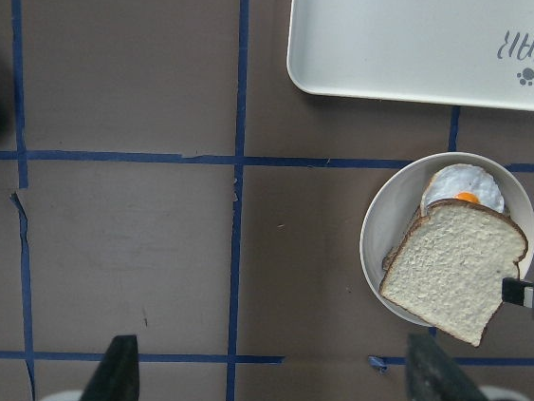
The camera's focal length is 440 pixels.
Which way, left or right, should you tell someone standing in front of the camera and facing it to turn so the fried egg at column 466, row 181 is straight ahead?

left

Which side of the fried egg at column 466, row 181 do I put my fingers on to slide it closer to the gripper, right or left, in the camera view?

right

